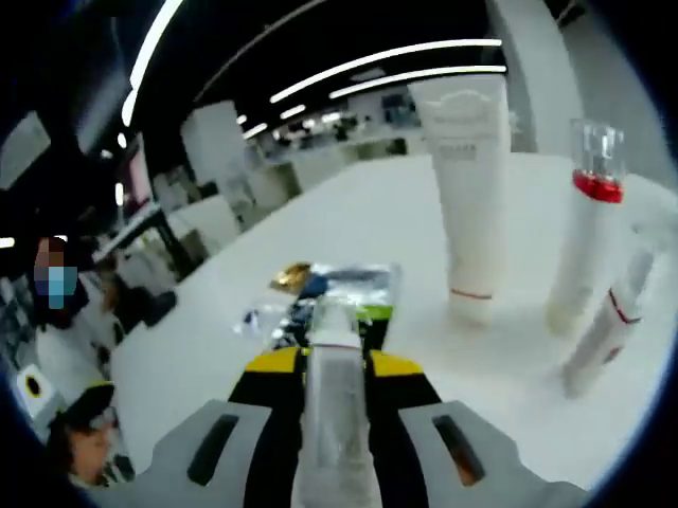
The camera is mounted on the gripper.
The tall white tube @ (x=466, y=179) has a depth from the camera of eleven centimetres.
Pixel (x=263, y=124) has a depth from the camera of four hundred sixteen centimetres.
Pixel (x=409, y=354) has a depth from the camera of seventeen centimetres.
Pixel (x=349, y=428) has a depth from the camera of seven centimetres.
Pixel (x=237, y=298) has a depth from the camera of thirty-two centimetres.
